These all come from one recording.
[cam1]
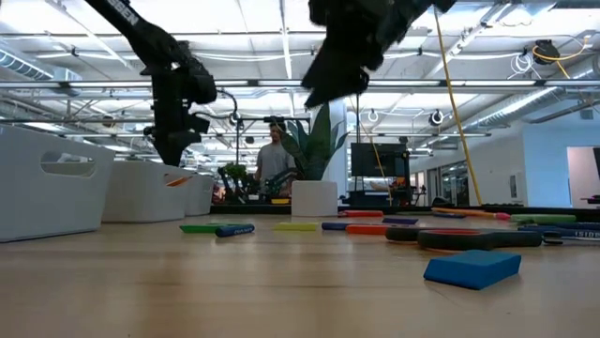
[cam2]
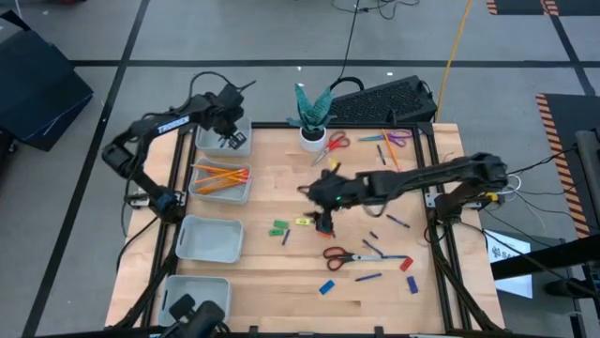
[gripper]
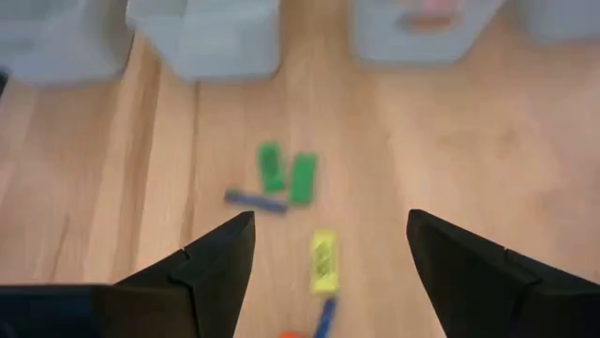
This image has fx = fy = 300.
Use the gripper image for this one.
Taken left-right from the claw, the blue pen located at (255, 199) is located 5.1 centimetres to the left.
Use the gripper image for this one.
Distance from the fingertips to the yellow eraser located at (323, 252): 14.7 centimetres.
